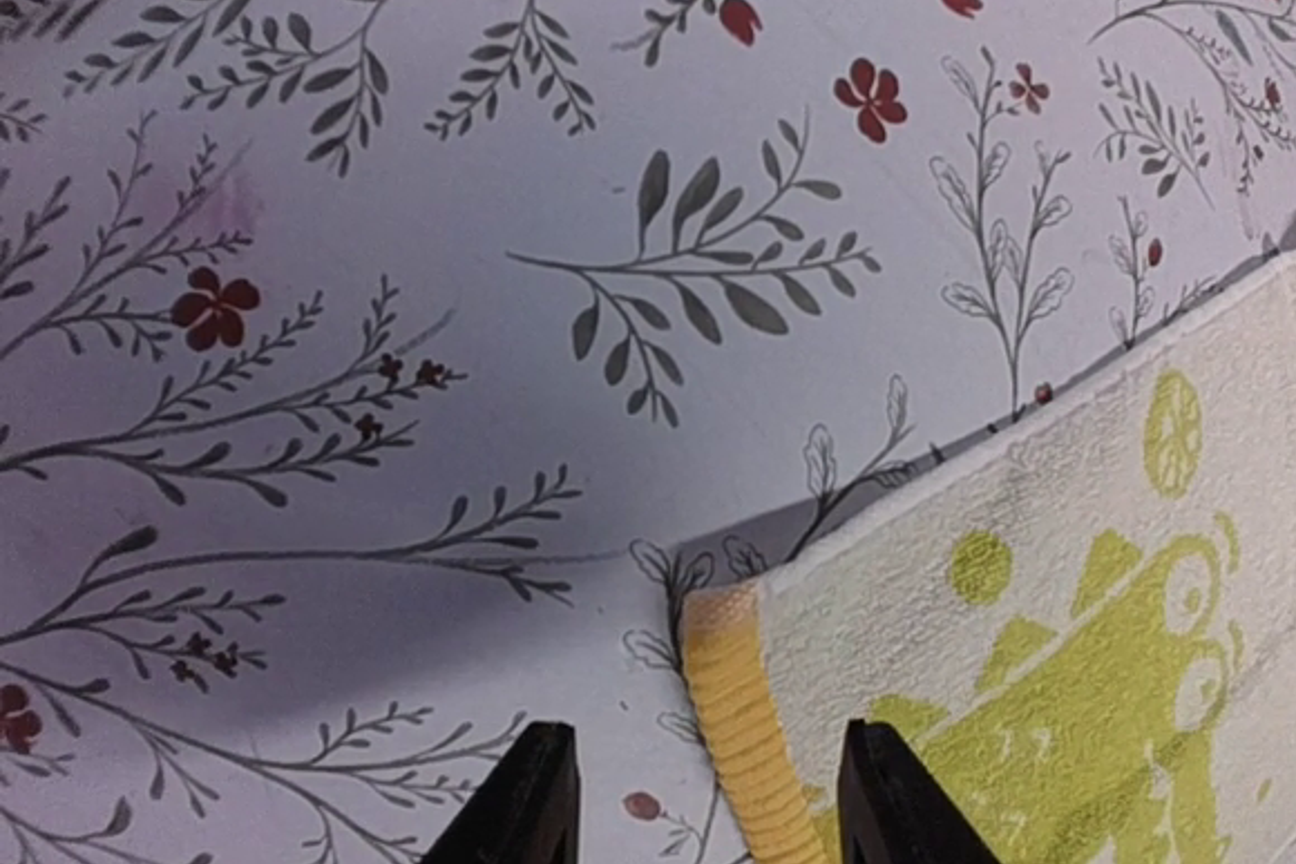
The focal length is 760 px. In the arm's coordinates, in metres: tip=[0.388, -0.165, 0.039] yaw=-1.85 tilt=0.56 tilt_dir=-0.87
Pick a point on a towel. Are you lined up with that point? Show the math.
Towel: pixel (1140, 626)
Where the gripper would land: (641, 664)
Error right in the picture ≈ 0.133 m
Error up in the picture ≈ -0.015 m (measured in the arm's xy plane; from this camera angle, the point appears above the landing spot)
Picture right, in the arm's axes = (cos(yaw), sin(yaw)) = (cos(-1.85), sin(-1.85)) = (-0.276, -0.961)
Picture up, in the arm's axes = (-sin(yaw), cos(yaw)) = (0.961, -0.276)
Move = error right × picture right + error up × picture up = 0.133 × (-0.276, -0.961) + (-0.015) × (0.961, -0.276) = (-0.051, -0.124) m
Target = tip + move = (0.388, -0.165) + (-0.051, -0.124) = (0.337, -0.289) m
Length of the move = √((-0.051)² + (-0.124)²) = 0.134 m
Lined up (within 0.02 m)? 0.134 ≥ 0.02, so no
